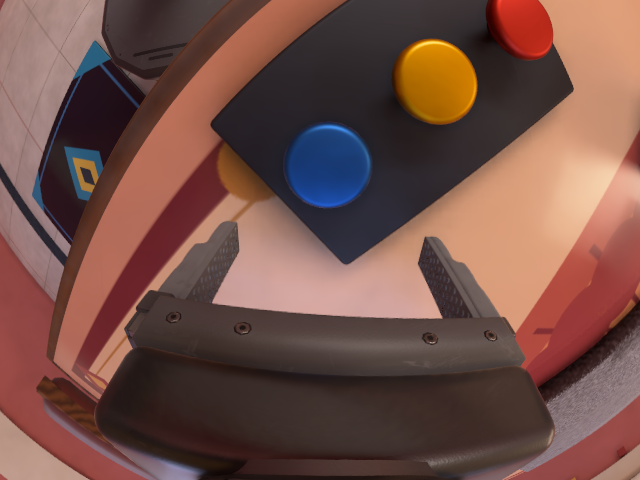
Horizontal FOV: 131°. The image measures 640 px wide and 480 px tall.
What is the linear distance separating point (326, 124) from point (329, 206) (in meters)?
0.04

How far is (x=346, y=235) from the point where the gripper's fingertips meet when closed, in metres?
0.02

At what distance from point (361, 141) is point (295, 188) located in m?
0.04

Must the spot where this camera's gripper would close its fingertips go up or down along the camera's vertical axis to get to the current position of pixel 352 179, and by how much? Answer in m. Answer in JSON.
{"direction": "up", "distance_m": 0.031}

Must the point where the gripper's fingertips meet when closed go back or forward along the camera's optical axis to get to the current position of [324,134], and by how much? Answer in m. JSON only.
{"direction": "back", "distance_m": 0.040}

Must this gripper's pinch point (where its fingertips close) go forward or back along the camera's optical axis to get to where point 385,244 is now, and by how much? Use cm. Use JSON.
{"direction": "forward", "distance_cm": 3.9}

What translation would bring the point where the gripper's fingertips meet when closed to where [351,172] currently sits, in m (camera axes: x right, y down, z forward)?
(0.009, -0.035, -0.032)

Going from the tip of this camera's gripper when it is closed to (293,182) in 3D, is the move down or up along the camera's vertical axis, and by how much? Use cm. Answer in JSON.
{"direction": "up", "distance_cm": 3.0}

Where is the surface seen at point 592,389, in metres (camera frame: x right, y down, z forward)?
(0.494, 0.271, 0.281)

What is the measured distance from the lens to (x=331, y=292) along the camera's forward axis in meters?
0.22

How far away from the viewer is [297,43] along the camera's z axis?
0.13 metres

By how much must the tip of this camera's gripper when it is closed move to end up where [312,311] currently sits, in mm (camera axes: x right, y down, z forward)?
(-13, 59, 71)

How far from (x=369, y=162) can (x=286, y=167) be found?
40mm

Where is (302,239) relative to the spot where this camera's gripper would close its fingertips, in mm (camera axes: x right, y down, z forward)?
(-19, -2, 39)

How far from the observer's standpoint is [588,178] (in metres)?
0.17

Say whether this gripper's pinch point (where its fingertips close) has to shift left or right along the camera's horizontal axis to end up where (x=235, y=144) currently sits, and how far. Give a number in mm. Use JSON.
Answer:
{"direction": "left", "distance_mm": 56}

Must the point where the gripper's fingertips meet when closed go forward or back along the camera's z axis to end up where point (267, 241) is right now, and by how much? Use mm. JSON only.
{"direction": "forward", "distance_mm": 41}

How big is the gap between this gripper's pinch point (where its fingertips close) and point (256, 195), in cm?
6.5

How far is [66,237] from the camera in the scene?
111.7cm

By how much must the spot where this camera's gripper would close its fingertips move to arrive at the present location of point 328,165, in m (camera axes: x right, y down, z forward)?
(-0.002, -0.038, -0.033)
